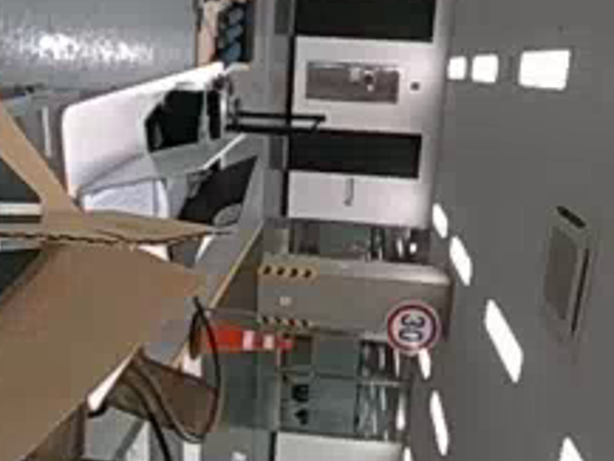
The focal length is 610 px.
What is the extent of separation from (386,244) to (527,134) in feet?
18.58

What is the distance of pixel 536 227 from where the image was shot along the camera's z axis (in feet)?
16.14

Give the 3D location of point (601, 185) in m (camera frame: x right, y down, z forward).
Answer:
(1.782, -0.275, 3.761)

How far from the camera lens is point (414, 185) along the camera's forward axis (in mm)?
10530

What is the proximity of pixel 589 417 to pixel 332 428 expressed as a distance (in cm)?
908.8

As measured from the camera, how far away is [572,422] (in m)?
3.93

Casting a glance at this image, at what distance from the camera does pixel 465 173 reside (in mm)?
7767

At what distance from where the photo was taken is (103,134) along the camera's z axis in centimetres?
118.0

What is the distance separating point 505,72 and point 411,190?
14.781ft

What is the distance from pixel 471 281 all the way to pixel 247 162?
5666 mm

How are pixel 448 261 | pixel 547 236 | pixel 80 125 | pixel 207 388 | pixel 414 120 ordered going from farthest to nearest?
pixel 414 120 → pixel 448 261 → pixel 547 236 → pixel 207 388 → pixel 80 125

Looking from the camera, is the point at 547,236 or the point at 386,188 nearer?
the point at 547,236

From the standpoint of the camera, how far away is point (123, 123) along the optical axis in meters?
1.29

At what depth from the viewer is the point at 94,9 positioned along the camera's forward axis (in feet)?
9.21

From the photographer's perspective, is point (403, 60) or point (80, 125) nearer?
point (80, 125)

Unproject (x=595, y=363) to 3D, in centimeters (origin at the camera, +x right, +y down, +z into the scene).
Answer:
(170.9, 79.1, 368.2)

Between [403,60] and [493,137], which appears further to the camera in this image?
[403,60]

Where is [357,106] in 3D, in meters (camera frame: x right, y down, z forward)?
(0.846, -2.094, 10.322)

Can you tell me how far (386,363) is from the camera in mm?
12093

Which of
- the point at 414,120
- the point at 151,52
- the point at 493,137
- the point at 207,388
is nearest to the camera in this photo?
the point at 207,388

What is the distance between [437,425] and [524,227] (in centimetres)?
421.9

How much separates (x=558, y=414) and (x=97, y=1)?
12.463 ft

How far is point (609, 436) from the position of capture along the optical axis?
3430mm
